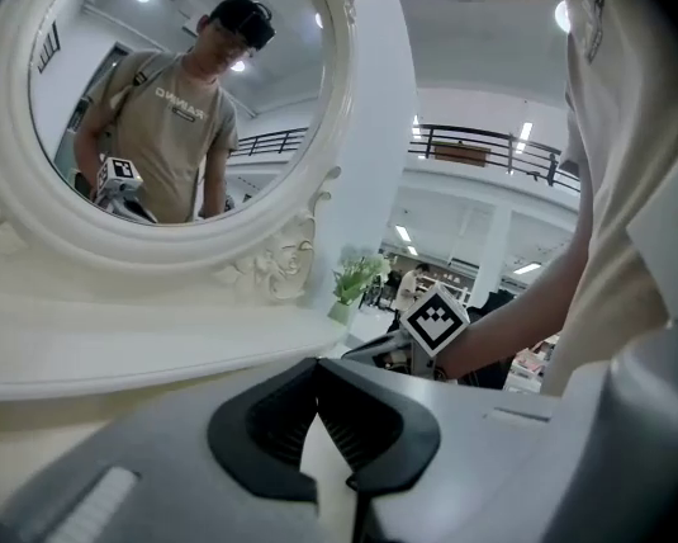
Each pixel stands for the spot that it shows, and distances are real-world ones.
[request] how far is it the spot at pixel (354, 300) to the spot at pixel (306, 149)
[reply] About 37.2 centimeters
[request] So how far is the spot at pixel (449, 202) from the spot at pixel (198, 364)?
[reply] About 352.6 centimeters
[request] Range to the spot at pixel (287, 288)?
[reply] About 39.3 centimeters
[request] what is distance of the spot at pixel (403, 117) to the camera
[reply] About 72.2 centimeters
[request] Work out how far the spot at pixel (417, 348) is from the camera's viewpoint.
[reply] About 23.4 centimeters
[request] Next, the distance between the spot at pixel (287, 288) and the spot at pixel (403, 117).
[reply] About 91.5 centimeters
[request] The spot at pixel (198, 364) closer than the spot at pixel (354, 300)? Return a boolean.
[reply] True
